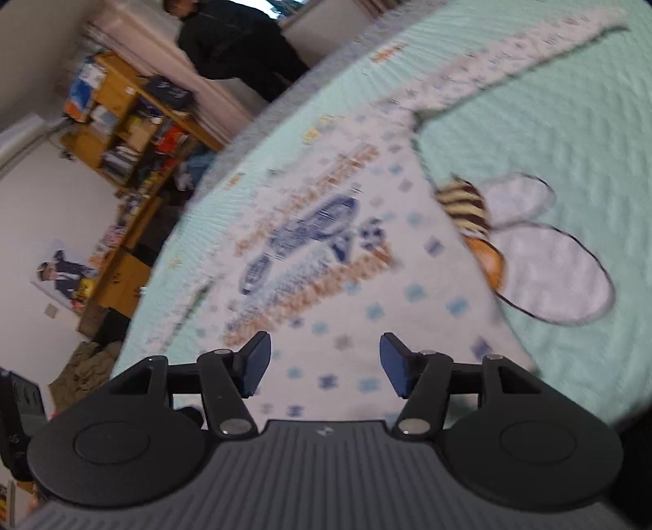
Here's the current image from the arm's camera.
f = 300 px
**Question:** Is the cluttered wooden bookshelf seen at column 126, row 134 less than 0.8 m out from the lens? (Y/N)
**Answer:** N

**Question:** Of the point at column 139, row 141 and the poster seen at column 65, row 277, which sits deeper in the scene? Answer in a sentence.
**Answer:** Of the point at column 139, row 141 and the poster seen at column 65, row 277, the more distant from the viewpoint is the point at column 139, row 141.

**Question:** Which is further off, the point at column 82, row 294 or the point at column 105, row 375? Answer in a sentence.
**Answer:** Seen from the camera, of the point at column 82, row 294 and the point at column 105, row 375 the further one is the point at column 82, row 294.

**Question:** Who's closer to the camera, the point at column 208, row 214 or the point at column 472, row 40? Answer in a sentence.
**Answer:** Of the point at column 208, row 214 and the point at column 472, row 40, the lower depth value goes to the point at column 472, row 40.

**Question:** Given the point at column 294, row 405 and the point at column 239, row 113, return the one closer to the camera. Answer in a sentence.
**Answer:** Looking at the point at column 294, row 405 and the point at column 239, row 113, the camera sits closer to the point at column 294, row 405.

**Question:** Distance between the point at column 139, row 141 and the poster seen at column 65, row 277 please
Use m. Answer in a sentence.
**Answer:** Measured point to point, the point at column 139, row 141 and the poster seen at column 65, row 277 are 1.27 m apart.

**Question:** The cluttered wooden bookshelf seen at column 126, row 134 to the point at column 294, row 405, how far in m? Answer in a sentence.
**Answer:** The distance of the cluttered wooden bookshelf seen at column 126, row 134 from the point at column 294, row 405 is about 2.77 m.

